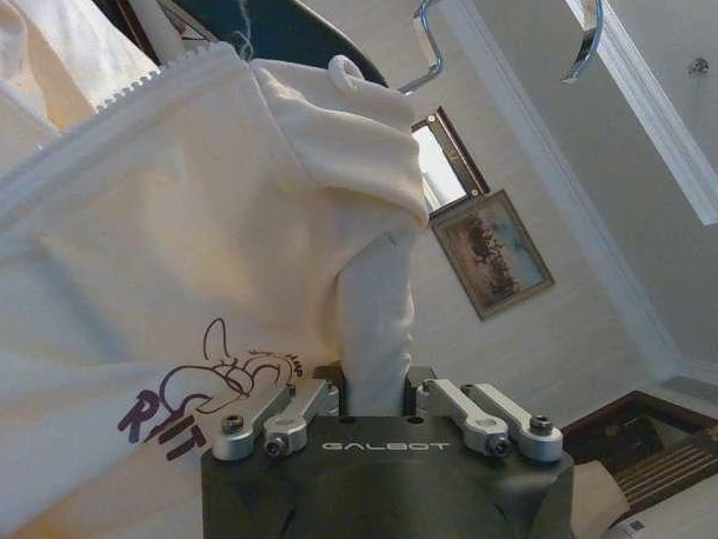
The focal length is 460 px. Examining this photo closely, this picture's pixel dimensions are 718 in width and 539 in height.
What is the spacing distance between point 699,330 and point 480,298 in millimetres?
1401

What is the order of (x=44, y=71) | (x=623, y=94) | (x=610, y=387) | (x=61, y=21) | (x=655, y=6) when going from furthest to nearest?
1. (x=610, y=387)
2. (x=623, y=94)
3. (x=655, y=6)
4. (x=61, y=21)
5. (x=44, y=71)

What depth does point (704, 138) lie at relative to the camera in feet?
7.808

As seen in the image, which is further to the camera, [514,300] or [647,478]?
[514,300]

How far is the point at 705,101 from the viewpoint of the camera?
2.265 meters

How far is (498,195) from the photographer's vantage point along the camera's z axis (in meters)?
3.530

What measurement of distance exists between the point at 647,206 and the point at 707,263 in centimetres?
47.0

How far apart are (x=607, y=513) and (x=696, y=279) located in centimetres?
160.3

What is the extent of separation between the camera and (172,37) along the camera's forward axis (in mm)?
3106

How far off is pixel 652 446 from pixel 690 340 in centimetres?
76.7

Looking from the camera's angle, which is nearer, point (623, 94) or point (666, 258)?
point (623, 94)

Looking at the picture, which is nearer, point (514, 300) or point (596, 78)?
point (596, 78)

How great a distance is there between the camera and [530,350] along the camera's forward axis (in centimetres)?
347.1

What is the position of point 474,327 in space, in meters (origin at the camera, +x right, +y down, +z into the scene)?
(0.872, 0.440, 3.498)

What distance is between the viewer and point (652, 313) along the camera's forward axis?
343.3 cm

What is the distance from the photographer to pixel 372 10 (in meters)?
3.647

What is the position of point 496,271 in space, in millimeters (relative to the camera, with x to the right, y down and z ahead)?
(1032, 14, 3505)

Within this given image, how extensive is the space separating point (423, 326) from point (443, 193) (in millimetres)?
1019

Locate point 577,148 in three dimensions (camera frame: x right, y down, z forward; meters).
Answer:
(1.543, -0.854, 3.286)

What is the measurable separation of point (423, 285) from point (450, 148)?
3.478 feet

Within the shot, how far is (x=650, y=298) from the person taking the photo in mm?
3390

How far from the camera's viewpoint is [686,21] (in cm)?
214.5

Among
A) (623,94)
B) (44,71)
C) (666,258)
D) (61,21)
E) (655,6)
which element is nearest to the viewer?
(44,71)
